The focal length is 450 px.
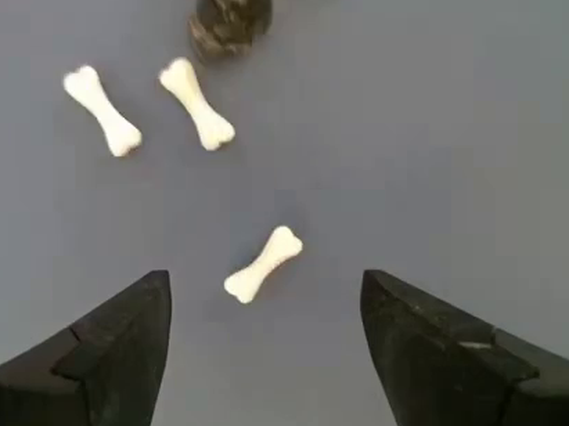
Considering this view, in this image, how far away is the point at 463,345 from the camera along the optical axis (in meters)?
0.07

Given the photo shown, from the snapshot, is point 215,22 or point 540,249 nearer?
point 215,22

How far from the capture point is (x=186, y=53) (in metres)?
0.12

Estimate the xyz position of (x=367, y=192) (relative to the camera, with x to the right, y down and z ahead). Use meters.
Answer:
(0.022, -0.005, 0.128)

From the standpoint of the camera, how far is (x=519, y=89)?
12.6 cm

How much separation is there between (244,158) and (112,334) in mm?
67

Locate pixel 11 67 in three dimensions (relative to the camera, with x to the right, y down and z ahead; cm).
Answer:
(-7.4, -4.0, 11.4)

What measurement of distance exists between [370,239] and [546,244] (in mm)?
49

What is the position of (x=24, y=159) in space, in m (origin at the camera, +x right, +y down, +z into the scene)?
(-0.073, -0.015, 0.118)

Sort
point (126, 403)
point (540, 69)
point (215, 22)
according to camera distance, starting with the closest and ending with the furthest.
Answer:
point (126, 403)
point (215, 22)
point (540, 69)

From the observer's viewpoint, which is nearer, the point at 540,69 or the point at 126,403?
the point at 126,403

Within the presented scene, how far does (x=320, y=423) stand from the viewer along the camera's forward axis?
0.14m

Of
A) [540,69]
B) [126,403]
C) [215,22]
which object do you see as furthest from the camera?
[540,69]

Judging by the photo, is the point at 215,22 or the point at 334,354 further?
the point at 334,354

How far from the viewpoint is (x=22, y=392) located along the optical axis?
0.04m

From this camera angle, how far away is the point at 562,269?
0.14 metres

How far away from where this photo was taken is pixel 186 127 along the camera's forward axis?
121 mm

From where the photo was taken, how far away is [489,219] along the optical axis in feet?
0.43

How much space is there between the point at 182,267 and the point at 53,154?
4.8 cm

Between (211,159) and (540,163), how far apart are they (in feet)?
0.29

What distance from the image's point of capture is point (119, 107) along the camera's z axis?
118mm

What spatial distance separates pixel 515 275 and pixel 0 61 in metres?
0.15

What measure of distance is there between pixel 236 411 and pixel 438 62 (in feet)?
0.38
